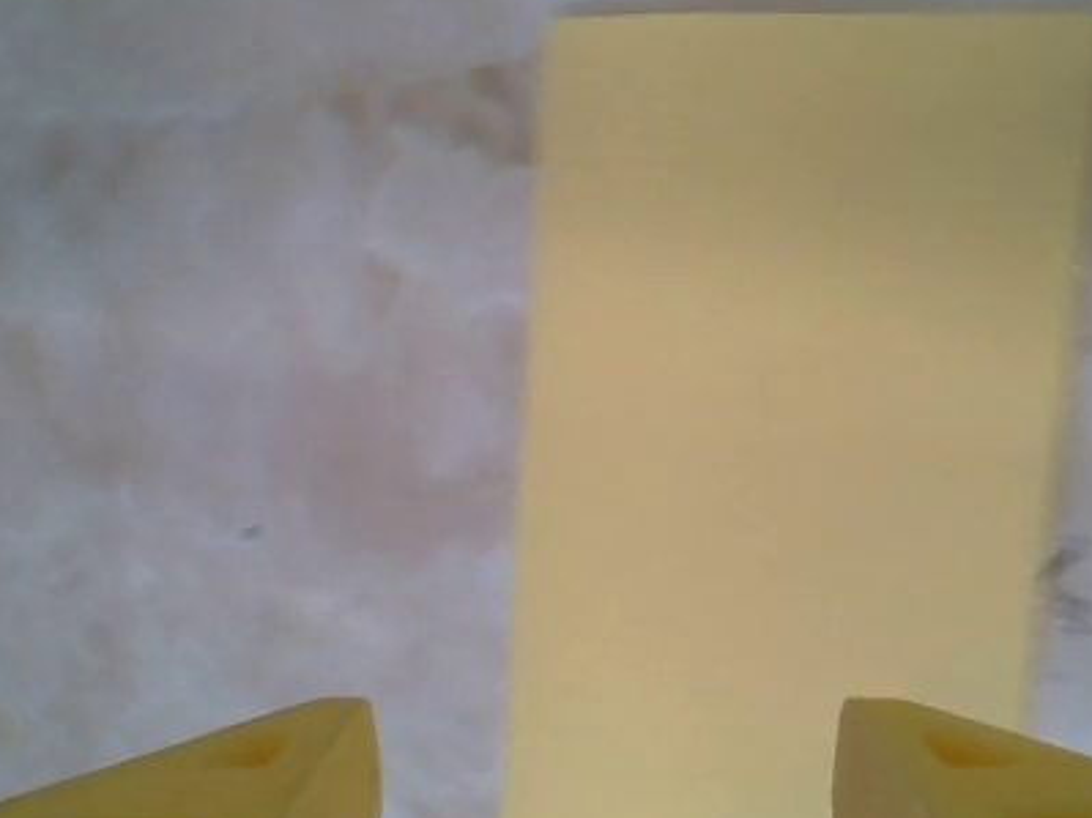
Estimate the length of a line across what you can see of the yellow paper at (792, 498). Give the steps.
Real size ≈ 9.8 cm
Opposite edges: (523, 484), (1051, 512)
Size in pixels = √((1051 − 523)² + (512 − 484)²) = 529 px
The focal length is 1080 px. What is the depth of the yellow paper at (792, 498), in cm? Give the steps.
Depth = focal length × real size / size in pixels = 1080 × 9.8 / 529 = 20.0 cm
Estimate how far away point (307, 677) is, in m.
0.247
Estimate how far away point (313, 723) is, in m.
0.083
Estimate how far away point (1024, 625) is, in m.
0.176
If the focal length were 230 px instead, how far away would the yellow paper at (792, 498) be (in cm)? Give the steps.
Depth = focal length × real size / size in pixels = 230 × 9.8 / 529 = 4.3 cm
